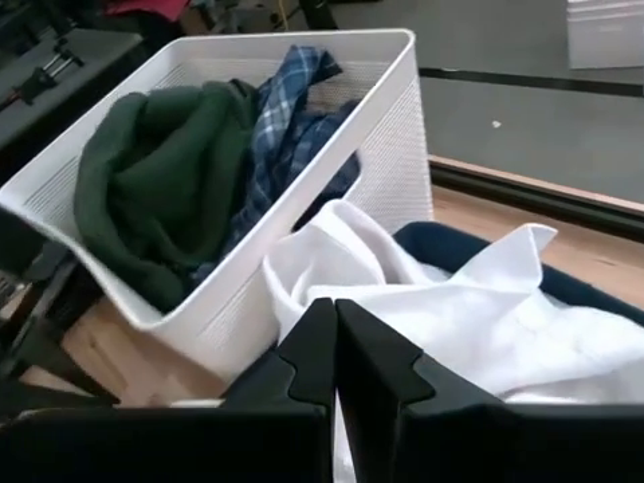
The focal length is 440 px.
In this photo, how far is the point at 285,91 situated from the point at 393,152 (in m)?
0.107

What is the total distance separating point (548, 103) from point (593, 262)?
5.271ft

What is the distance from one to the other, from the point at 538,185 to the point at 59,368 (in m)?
0.460

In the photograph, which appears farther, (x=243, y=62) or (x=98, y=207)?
(x=243, y=62)

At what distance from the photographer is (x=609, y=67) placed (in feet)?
5.686

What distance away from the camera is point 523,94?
72.44 inches

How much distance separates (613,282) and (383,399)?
0.395m

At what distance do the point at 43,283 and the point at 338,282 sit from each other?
0.812 ft

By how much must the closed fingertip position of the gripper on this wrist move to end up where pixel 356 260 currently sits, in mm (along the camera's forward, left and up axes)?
(143, -15, 8)

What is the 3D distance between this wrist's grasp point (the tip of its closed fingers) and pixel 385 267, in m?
0.168

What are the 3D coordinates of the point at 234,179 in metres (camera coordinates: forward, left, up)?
(0.357, 0.072, 0.051)

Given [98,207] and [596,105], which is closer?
[98,207]

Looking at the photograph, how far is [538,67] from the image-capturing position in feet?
6.265

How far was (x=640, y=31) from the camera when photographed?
156.1 centimetres

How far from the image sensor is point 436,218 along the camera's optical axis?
49.1 centimetres

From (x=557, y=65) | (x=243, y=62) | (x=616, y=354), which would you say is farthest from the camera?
(x=557, y=65)

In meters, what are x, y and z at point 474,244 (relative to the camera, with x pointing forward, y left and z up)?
(0.307, -0.105, -0.002)

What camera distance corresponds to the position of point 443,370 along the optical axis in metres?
0.070

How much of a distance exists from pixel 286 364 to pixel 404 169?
29.4cm

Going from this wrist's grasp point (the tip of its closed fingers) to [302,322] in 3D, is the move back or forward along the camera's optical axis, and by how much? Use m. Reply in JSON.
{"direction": "back", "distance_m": 0.021}

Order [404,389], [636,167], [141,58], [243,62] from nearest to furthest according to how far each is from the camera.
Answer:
[404,389] → [243,62] → [141,58] → [636,167]

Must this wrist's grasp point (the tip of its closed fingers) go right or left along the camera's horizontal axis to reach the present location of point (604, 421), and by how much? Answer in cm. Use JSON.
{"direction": "right", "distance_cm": 1.8}

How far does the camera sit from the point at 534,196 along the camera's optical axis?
0.447m

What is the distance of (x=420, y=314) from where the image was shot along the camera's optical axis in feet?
0.754

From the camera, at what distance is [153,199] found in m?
0.334

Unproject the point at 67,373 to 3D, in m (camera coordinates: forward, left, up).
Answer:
(0.306, 0.185, -0.096)

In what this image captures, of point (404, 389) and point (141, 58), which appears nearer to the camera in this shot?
point (404, 389)
